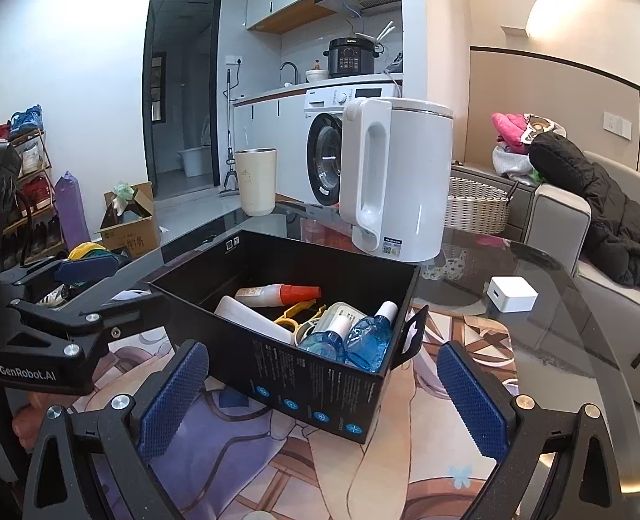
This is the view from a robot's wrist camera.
Q: depth of the point at x=469, y=472
Measure in inches.
A: about 4.7 inches
Q: closer one? the point at x=409, y=177 / the point at x=405, y=368
A: the point at x=405, y=368
Q: Depth-wise, how much farther is the point at x=279, y=150 than the point at x=145, y=390 in inches?
A: about 71.6 inches
Q: Quick one: depth of the point at x=215, y=162 in inches?
A: about 93.1 inches
